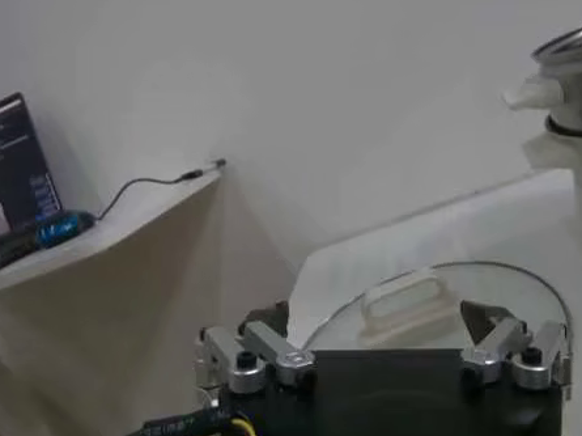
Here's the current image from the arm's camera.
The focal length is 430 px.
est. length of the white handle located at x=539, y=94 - 2 inches
